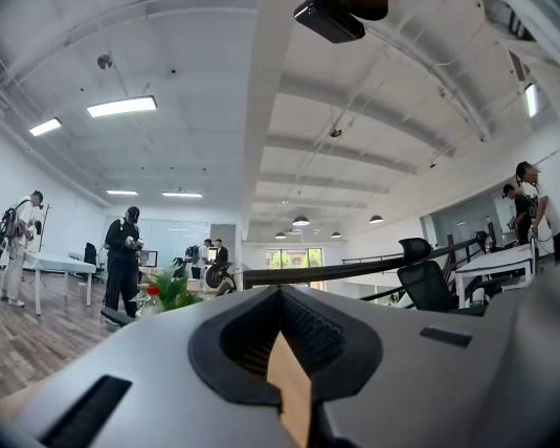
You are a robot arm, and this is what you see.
Q: distance between the surface at (388, 278) and the surface at (186, 209)? Answer: 850 cm
Given the surface at (233, 219) and the surface at (309, 158), return the one closer to the camera. Answer: the surface at (309, 158)
From the camera's point of view, is the surface at (270, 280) more than 100 cm away? (yes/no) Answer: no
From the viewpoint of this shot, is the surface at (388, 278) under 300 cm away? (yes/no) Answer: no
